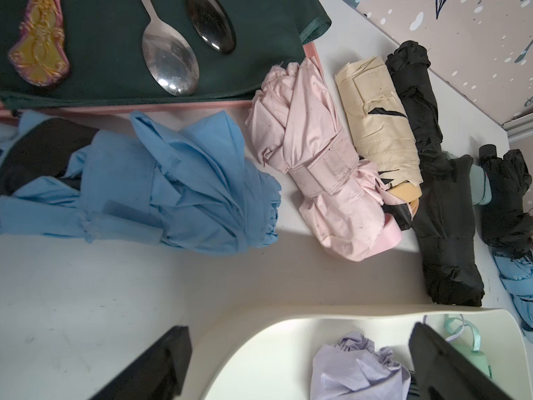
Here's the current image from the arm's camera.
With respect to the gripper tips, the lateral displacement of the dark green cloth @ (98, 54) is 6 inches left.
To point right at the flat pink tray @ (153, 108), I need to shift 4 inches left and 3 inches up.
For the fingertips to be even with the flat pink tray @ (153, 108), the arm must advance 5 inches.
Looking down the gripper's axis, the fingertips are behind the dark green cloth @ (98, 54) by 5 inches.
